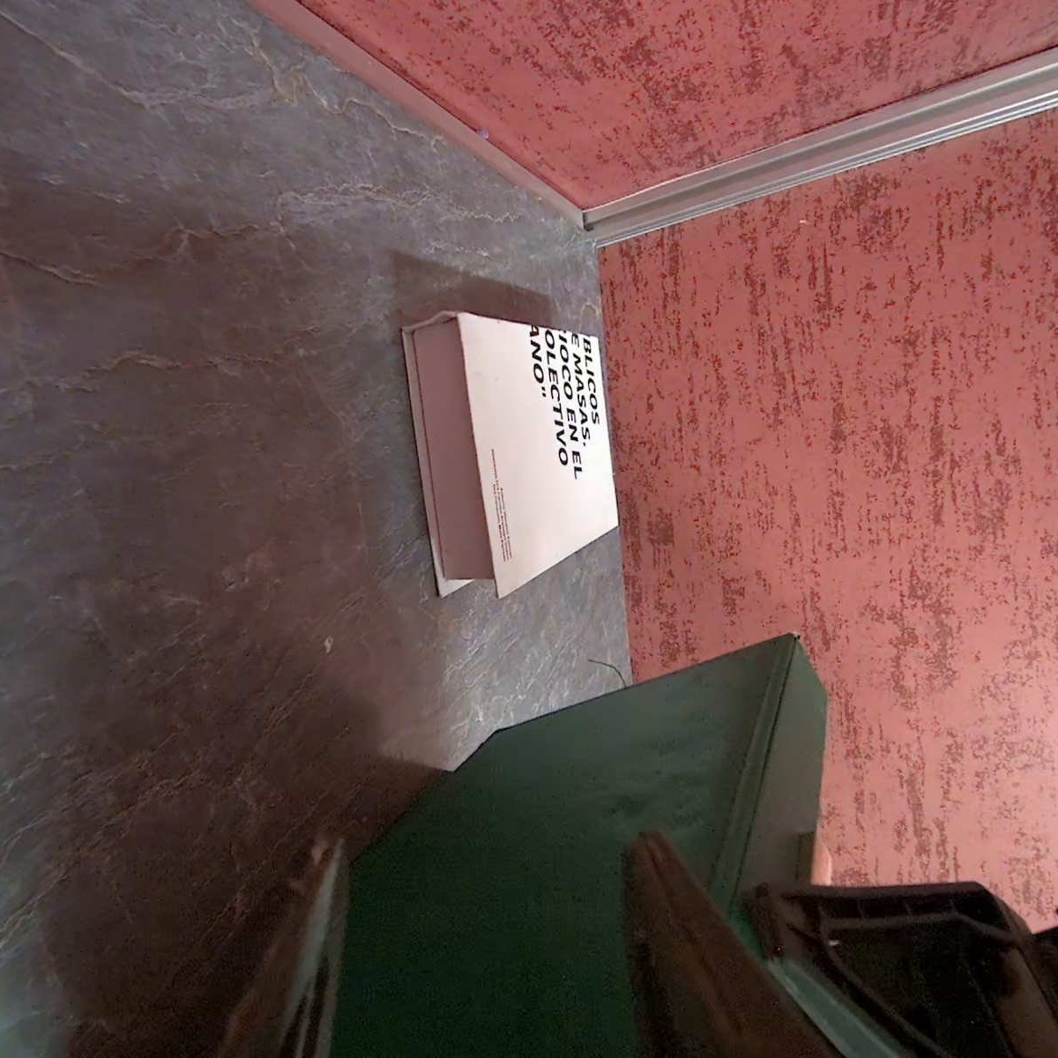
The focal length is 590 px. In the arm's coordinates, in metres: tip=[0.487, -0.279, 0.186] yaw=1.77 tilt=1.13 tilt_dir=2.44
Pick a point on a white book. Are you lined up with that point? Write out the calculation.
White book: at (503, 383)
Going straight down, the gripper lands at: (11, 742)
Offset right in the image ~ 0.226 m
Offset up in the image ~ 0.168 m
Image right, in the arm's axes = (cos(yaw), sin(yaw)) = (cos(1.77), sin(1.77)) = (-0.198, 0.980)
Image up, in the arm's axes = (-sin(yaw), cos(yaw)) = (-0.980, -0.198)
Move = offset right * image right + offset up * image up = 0.226 * (-0.198, 0.980) + 0.168 * (-0.980, -0.198) = (-0.209, 0.188) m
Goal = tip + move = (0.487, -0.279) + (-0.209, 0.188) = (0.278, -0.091) m
Distance to move = sqrt((-0.209)**2 + 0.188**2) = 0.281 m
Lined up (within 0.02 m)? 0.281 >= 0.02, so no
